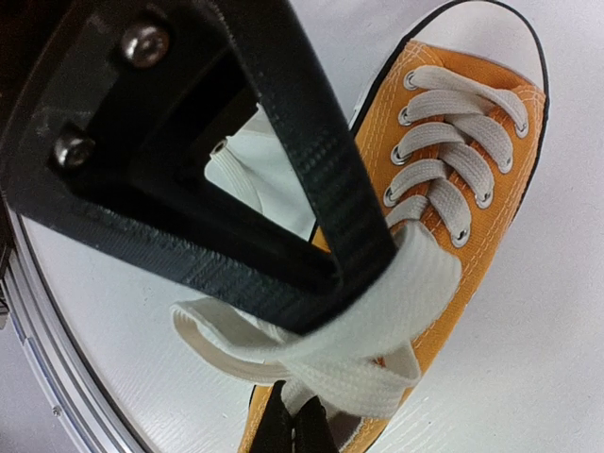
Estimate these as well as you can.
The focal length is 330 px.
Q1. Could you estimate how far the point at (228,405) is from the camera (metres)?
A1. The point at (228,405) sits about 0.181 metres away.

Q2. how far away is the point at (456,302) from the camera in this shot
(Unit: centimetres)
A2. I'd estimate 9.8 centimetres.

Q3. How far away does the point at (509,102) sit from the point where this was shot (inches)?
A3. It's roughly 3.7 inches from the lens.

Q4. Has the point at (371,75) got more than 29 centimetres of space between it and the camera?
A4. Nope

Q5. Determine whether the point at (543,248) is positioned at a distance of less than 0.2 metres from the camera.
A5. Yep

